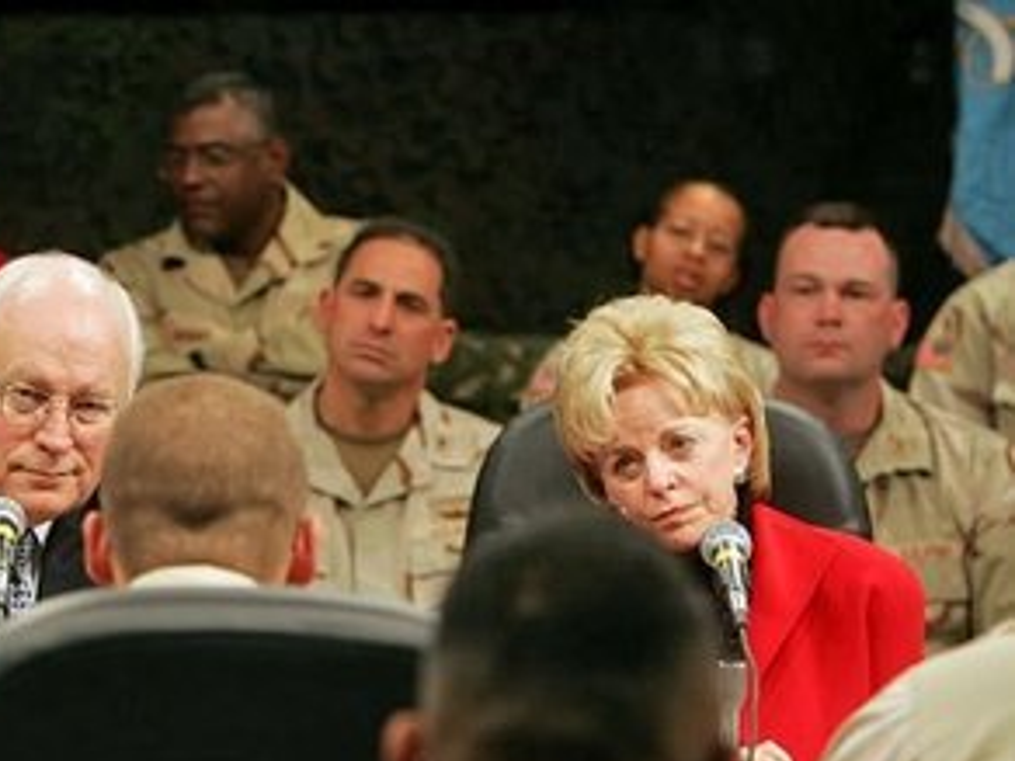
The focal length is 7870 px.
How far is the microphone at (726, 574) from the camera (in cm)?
760.6
